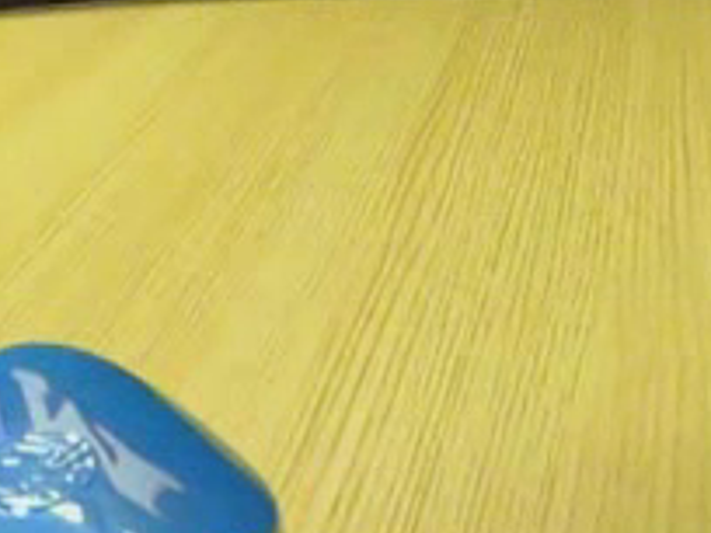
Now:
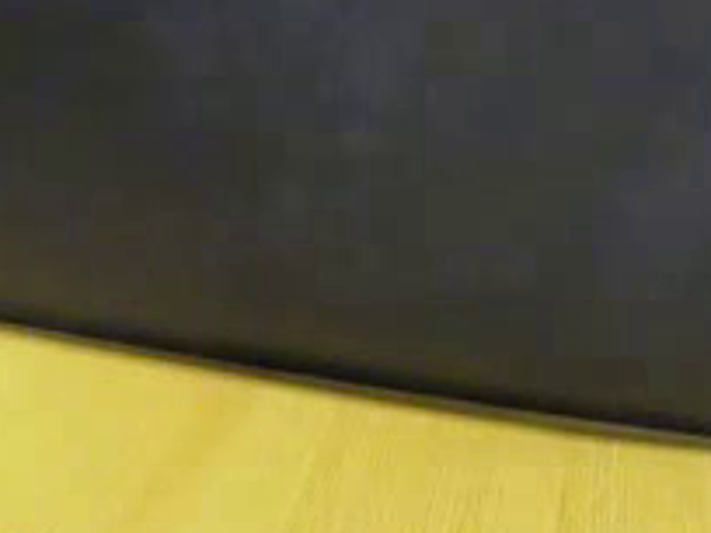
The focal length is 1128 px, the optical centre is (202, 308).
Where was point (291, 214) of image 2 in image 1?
out of view
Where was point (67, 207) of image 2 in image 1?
out of view
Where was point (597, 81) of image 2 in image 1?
out of view
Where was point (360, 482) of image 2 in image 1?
[234, 59]
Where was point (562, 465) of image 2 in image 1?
[461, 15]
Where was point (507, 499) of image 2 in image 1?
[390, 47]
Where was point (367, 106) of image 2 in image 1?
out of view
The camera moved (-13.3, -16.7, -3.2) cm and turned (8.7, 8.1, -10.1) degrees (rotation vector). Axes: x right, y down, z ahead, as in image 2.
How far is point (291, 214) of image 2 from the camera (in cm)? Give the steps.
In image 1: out of view, so can't triangulate
Depth by eye ≈ 65.7 cm
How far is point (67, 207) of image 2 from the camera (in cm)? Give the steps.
In image 1: out of view, so can't triangulate
Depth by eye ≈ 70.0 cm
